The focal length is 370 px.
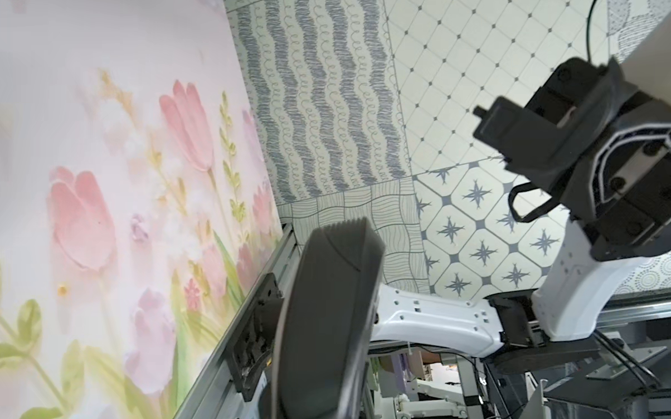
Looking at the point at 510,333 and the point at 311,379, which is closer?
the point at 311,379

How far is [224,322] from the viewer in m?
0.421

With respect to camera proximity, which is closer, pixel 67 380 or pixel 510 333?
pixel 67 380

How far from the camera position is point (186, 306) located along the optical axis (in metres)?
0.349

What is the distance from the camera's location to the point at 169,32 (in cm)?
42.4

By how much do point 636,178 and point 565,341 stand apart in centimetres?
34.8

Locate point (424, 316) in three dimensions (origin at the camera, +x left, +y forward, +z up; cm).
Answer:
(-11.0, 47.5, -12.7)

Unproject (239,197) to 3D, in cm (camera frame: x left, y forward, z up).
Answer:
(14.3, 54.1, 1.5)

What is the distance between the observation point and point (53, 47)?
25.0 cm

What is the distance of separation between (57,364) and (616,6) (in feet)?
2.828

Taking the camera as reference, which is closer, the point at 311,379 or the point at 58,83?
the point at 311,379

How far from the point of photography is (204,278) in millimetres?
394

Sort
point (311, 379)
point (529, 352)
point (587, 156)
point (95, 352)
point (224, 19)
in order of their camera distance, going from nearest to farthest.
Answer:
point (311, 379) < point (587, 156) < point (95, 352) < point (529, 352) < point (224, 19)

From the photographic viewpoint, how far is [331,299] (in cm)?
9.7

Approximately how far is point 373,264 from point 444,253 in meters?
0.725

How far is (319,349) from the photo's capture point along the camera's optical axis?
0.279ft

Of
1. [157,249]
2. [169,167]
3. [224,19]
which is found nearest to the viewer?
[157,249]

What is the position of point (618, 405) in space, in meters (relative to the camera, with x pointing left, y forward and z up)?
(-0.443, 0.608, -0.292)

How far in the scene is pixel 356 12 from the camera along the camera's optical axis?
698mm

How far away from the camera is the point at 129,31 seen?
0.346m

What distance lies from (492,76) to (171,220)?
60.5cm

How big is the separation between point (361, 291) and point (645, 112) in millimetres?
189

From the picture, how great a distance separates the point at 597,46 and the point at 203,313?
29.17 inches
